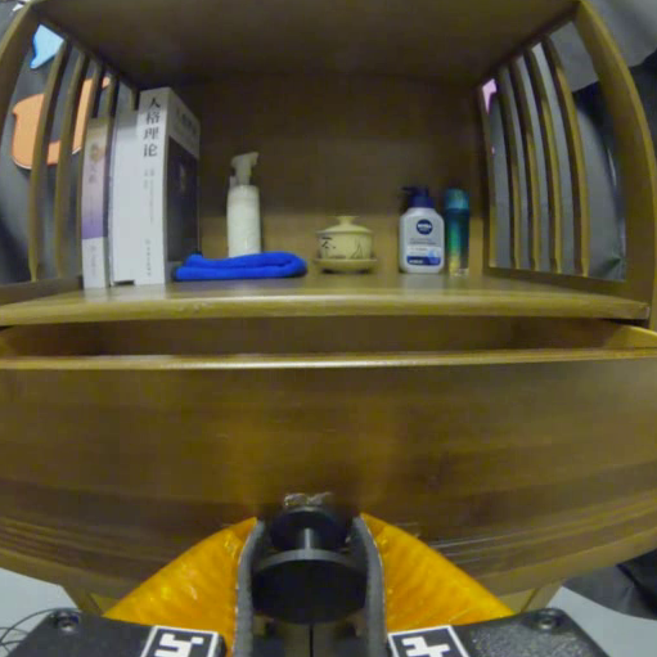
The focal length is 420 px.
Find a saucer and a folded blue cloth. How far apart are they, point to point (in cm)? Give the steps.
Saucer: pixel (345, 243), depth ~ 49.4 cm
Folded blue cloth: pixel (241, 266), depth ~ 43.6 cm
Difference across the image ~ 12.7 cm
Depth difference = 49.4 - 43.6 = 5.8 cm
Total distance = sqrt(difference across the image**2 + depth difference**2) = sqrt(12.7**2 + 5.8**2) = 14.0 cm
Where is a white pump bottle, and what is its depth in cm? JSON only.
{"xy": [244, 210], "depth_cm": 50.8}
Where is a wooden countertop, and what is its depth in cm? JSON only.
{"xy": [305, 300], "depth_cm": 24.5}
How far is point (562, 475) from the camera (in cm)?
15.2
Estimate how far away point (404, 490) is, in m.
0.148
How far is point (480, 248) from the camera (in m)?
0.567
